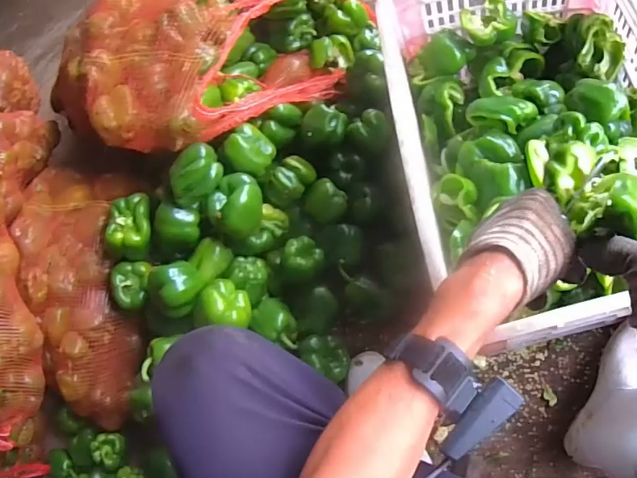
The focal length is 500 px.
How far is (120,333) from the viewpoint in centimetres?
80.4

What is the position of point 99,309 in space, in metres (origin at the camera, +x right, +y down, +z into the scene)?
(-0.375, 0.093, 0.773)

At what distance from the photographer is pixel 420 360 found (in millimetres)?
304

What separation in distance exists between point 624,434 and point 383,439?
0.354 m

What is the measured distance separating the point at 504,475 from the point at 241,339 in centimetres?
51.8

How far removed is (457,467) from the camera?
652mm

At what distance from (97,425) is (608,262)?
0.889 metres

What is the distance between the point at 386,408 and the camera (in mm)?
297

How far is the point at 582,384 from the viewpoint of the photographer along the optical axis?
2.123ft

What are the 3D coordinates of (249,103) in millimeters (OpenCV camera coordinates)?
(-111, -201, 723)

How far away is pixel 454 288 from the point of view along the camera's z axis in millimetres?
332

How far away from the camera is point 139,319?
0.785 m

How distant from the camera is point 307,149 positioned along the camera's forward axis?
79.4cm

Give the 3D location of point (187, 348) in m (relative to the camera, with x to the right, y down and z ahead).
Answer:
(-0.098, 0.073, 0.347)

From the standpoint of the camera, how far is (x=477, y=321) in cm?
31.0
